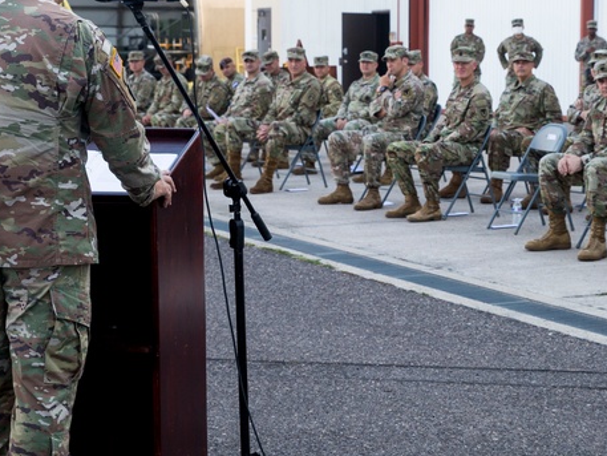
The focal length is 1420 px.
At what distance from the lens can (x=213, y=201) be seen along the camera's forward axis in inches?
605

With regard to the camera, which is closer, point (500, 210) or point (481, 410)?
point (481, 410)

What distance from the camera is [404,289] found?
9059 mm

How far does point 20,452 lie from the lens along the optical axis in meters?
4.09

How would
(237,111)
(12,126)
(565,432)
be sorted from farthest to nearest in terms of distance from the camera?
(237,111) → (565,432) → (12,126)

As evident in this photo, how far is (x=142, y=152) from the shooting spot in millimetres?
4076

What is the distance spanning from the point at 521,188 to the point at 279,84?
11.0 ft

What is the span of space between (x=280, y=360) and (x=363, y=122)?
8.71 meters

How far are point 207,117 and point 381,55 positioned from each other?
13188 mm

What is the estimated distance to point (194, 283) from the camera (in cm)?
466

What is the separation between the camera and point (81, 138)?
13.7 feet

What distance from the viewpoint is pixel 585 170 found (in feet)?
34.2

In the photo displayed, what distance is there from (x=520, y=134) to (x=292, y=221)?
7.27 feet

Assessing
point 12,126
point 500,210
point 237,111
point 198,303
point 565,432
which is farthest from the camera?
point 237,111

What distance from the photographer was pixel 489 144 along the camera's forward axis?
13.5 metres

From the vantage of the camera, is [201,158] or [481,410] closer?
[201,158]

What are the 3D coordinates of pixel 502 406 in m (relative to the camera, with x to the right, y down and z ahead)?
(0.85, 0.76, 6.02)

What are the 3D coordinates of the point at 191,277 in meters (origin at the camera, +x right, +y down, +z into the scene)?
(-0.36, 0.16, 4.64)

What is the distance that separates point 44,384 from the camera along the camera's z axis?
407 cm

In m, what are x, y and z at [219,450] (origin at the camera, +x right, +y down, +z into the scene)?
(-0.32, 0.84, 5.43)

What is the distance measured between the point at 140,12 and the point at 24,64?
1.58 ft

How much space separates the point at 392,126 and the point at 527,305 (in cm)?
595

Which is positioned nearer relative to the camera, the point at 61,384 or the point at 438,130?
the point at 61,384
